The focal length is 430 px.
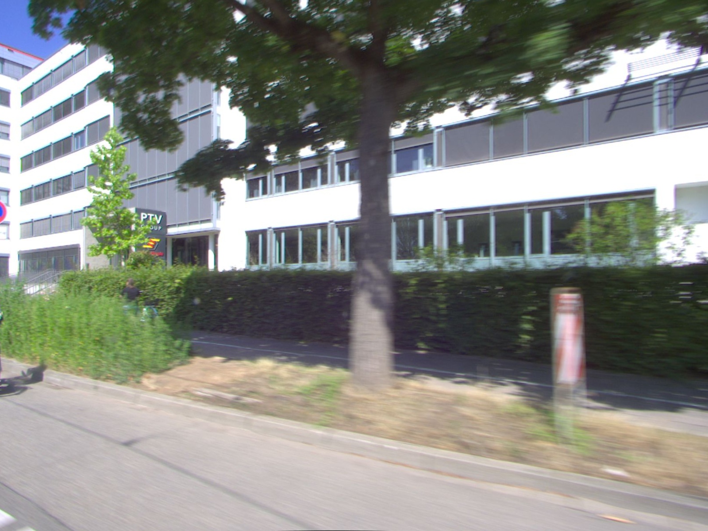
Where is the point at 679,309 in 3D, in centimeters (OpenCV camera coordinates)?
(464, 61, 646)

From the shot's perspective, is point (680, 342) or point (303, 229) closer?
point (680, 342)

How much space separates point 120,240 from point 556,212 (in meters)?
18.0

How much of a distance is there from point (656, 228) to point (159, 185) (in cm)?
2539

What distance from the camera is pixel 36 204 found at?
39.0 metres

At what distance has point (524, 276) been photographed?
762 centimetres

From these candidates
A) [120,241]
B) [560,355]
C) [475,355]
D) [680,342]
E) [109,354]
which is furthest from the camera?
[120,241]

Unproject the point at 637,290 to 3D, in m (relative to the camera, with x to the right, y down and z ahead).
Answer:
(4.25, 0.37, 6.76)

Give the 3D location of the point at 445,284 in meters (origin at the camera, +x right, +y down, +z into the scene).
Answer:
(1.74, 0.35, 8.38)

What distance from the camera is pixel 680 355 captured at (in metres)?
6.76

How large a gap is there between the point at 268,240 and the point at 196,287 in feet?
31.6

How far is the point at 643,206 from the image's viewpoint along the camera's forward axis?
11591mm

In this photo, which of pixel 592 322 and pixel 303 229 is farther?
pixel 303 229

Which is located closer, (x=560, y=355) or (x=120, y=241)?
(x=560, y=355)

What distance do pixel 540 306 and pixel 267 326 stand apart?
6494mm

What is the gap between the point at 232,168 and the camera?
299 inches

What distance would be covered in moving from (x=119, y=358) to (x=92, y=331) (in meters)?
0.88

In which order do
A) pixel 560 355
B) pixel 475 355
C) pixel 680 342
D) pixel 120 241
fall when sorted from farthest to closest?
pixel 120 241
pixel 475 355
pixel 560 355
pixel 680 342

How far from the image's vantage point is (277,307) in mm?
10605

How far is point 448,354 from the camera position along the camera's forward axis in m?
8.40

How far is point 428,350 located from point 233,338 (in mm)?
4982

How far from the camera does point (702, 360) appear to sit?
632cm

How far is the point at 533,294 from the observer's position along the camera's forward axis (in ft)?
24.5
